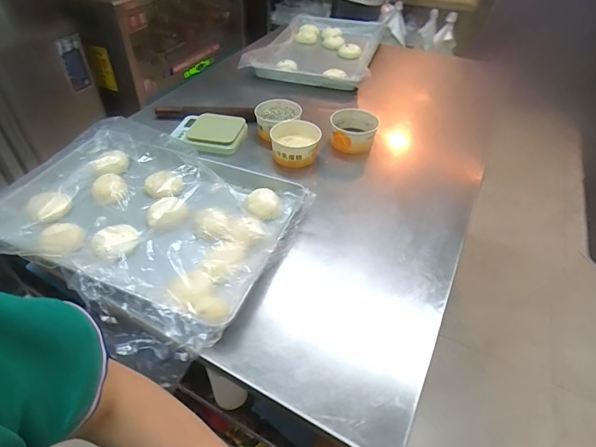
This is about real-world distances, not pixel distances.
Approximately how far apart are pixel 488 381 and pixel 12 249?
59.59 inches

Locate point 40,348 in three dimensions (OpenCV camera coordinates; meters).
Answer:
(-0.173, 0.084, 0.240)

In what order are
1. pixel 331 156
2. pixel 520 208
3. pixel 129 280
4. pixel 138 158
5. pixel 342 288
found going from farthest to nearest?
pixel 520 208
pixel 331 156
pixel 138 158
pixel 342 288
pixel 129 280

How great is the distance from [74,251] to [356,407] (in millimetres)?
562

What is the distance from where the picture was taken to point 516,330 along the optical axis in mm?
1631

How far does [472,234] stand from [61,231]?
177.5 cm

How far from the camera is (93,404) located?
29.4 cm

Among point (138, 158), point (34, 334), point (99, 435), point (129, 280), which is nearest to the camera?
point (34, 334)

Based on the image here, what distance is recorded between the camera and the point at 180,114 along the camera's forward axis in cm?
116.0

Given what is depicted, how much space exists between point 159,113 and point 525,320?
1.67m

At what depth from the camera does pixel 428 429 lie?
1239 mm

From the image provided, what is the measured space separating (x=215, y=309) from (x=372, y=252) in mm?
341

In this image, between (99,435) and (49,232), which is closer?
(99,435)

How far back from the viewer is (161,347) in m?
0.57

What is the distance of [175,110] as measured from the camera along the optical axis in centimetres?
116.8

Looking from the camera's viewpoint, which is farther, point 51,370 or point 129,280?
point 129,280

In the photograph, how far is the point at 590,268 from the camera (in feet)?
6.31

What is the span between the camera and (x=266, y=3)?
252.0 cm

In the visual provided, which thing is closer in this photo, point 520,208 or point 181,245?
point 181,245

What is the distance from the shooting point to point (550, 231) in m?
2.06

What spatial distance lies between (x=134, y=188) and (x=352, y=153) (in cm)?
57.1

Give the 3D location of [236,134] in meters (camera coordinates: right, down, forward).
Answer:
(-0.175, -0.249, 1.042)

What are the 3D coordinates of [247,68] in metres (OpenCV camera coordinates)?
(-0.187, -0.564, 1.364)
